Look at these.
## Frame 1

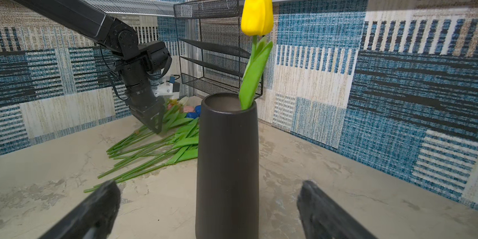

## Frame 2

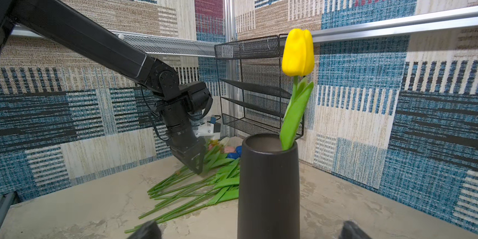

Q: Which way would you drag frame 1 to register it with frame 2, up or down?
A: Down
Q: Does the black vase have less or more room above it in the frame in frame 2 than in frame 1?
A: More
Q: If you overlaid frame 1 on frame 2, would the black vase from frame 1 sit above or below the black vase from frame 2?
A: Above
